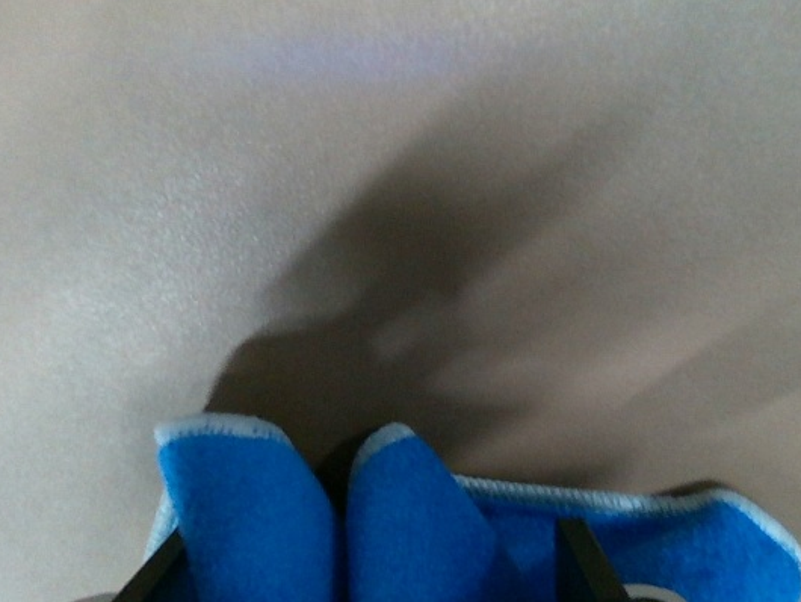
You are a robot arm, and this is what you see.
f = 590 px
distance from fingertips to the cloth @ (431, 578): 3.3 cm
